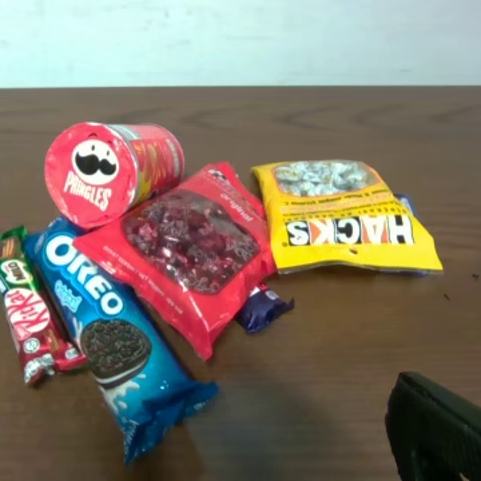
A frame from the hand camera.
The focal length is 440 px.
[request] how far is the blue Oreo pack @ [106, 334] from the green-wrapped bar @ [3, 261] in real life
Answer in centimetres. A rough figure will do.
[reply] 11 centimetres
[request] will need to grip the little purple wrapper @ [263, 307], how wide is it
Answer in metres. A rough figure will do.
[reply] 0.03 metres or so.
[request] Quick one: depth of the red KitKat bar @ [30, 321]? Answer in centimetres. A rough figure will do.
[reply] It's roughly 26 centimetres from the lens.
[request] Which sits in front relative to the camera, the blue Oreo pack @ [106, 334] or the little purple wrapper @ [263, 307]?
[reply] The blue Oreo pack is nearer.
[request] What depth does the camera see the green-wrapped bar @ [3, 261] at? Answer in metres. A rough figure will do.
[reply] That's 0.30 metres.
